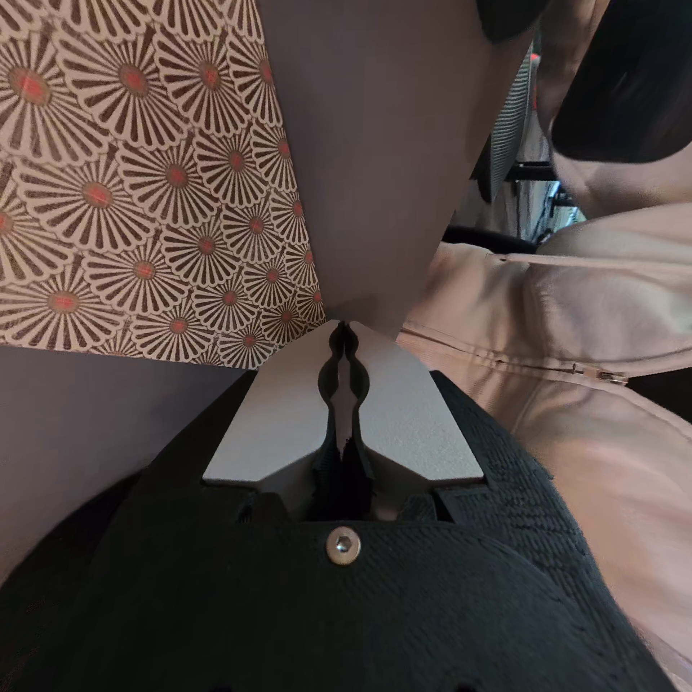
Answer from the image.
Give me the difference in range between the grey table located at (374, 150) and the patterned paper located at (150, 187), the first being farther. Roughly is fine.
Roughly 5 cm
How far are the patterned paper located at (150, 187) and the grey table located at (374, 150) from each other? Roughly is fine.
Roughly 9 cm
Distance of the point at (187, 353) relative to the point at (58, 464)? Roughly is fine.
Roughly 4 cm
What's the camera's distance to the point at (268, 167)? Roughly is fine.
Roughly 9 cm
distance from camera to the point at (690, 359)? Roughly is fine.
Roughly 18 cm
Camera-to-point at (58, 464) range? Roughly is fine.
Roughly 8 cm
